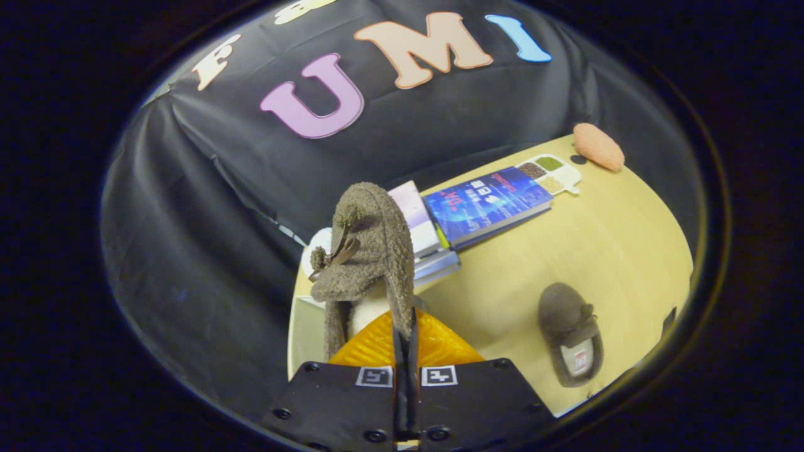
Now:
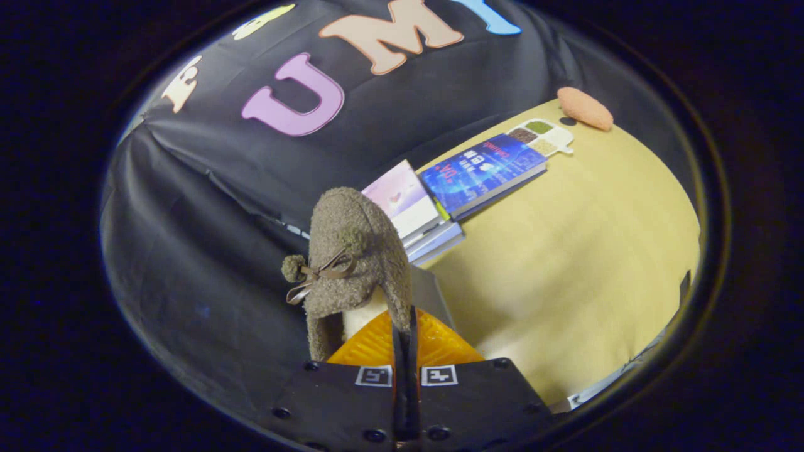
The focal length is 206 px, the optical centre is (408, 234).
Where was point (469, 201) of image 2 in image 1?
[471, 231]
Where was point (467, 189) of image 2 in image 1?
[470, 220]
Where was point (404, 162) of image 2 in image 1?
[410, 183]
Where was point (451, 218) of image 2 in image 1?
[450, 247]
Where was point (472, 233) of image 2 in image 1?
[468, 263]
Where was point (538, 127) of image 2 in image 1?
[548, 163]
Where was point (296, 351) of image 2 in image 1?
[268, 350]
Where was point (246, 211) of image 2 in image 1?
[242, 205]
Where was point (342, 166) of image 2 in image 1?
[347, 176]
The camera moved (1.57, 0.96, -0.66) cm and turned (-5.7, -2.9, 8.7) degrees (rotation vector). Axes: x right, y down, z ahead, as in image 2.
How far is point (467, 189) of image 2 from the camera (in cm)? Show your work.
Same point in image 1: (470, 220)
Lens distortion: too large to triangulate
Estimated depth ≈ 39.5 cm
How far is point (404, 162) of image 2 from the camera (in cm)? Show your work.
Same point in image 1: (410, 183)
Lens distortion: too large to triangulate
Estimated depth ≈ 52.3 cm
